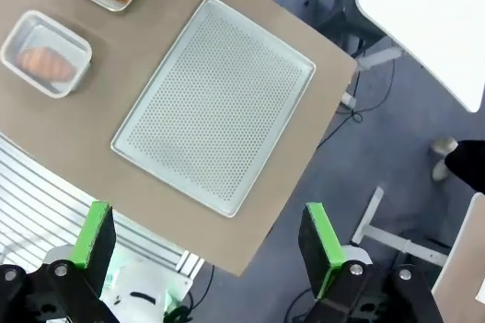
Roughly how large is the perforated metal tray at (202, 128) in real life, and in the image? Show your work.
Actual size ≈ 40.9 cm
Edges: (169, 184), (266, 30)
Size in the image = √((266 − 169)² + (184 − 30)²) = 182 px
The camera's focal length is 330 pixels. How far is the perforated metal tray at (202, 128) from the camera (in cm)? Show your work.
Distance from the camera = focal length × actual size / size in the image = 330 × 40.9 / 182 = 74.2 cm
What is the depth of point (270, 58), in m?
0.75
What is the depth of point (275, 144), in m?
0.73
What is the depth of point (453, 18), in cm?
85.9
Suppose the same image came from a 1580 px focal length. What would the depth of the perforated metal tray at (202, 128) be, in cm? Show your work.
Distance from the camera = focal length × actual size / size in the image = 1580 × 40.9 / 182 = 355.1 cm
